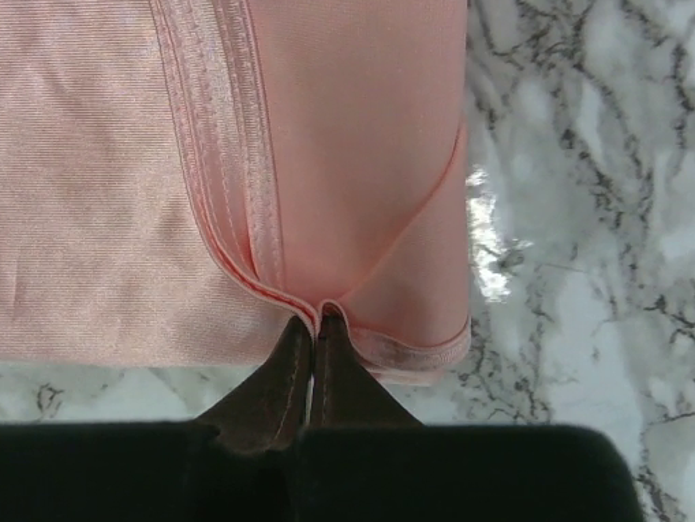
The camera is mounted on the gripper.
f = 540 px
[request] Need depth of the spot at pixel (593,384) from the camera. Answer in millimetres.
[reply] The spot at pixel (593,384) sits about 158mm away.
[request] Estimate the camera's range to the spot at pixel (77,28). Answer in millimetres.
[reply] It's 124mm away.
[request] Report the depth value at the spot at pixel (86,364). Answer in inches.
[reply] Roughly 6.4in.
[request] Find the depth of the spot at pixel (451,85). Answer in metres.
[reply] Its depth is about 0.125m.
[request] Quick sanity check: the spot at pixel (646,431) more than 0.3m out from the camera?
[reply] nope
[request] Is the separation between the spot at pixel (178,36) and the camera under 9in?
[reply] yep
